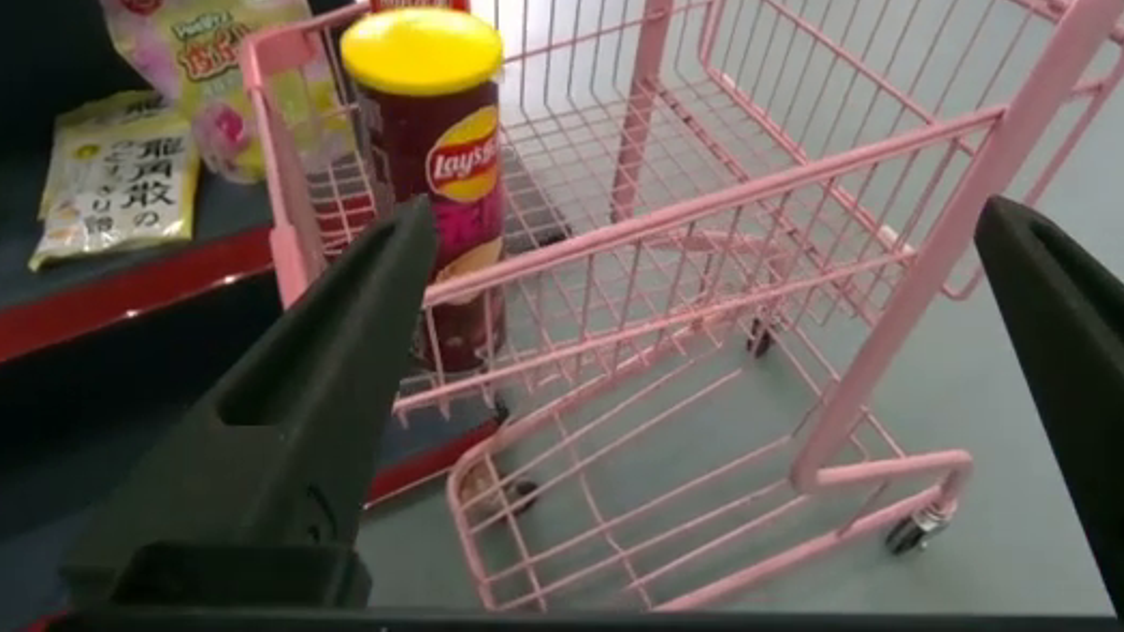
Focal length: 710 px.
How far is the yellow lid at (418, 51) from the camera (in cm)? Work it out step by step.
True size ~ 6.4 cm
Endpoints: (342, 51), (501, 51)
Size in the image = 501 - 342 = 159 px
Distance = focal length * true size / size in the image = 710 * 6.4 / 159 = 28.6 cm
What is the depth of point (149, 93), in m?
0.81
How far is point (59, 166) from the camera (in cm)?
70.0
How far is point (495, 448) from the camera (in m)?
0.95
